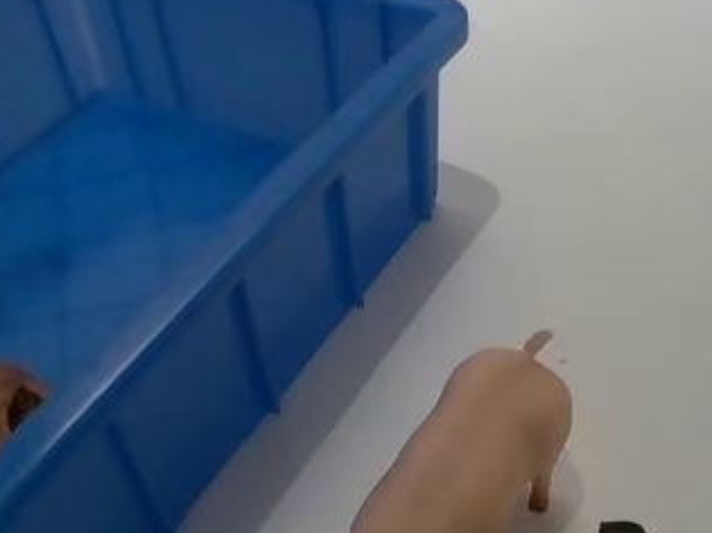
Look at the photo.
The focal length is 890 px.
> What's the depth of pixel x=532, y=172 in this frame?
333 mm.
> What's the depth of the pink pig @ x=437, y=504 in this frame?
178 mm.
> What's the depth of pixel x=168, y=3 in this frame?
334 mm.
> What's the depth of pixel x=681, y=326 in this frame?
273 mm.
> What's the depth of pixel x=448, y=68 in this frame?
388 mm.
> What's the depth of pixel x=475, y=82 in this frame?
379 mm.
